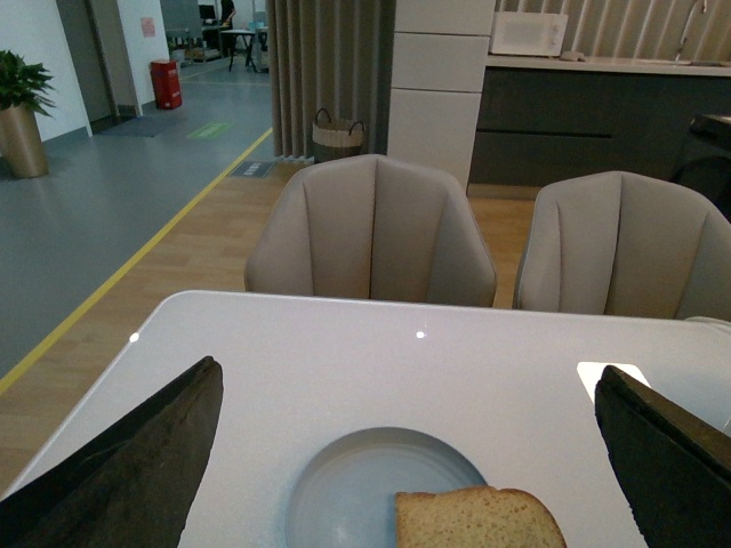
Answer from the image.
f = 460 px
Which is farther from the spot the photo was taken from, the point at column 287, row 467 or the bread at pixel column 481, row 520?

the point at column 287, row 467

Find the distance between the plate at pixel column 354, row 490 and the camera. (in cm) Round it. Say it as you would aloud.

forty-six centimetres

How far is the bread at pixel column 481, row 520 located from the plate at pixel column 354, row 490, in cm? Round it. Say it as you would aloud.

thirteen centimetres

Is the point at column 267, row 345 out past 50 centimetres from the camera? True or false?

true

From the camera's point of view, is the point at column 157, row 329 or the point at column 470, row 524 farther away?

the point at column 157, row 329

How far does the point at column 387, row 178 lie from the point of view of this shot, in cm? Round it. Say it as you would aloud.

ninety centimetres

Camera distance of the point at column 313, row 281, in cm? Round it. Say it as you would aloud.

ninety-three centimetres

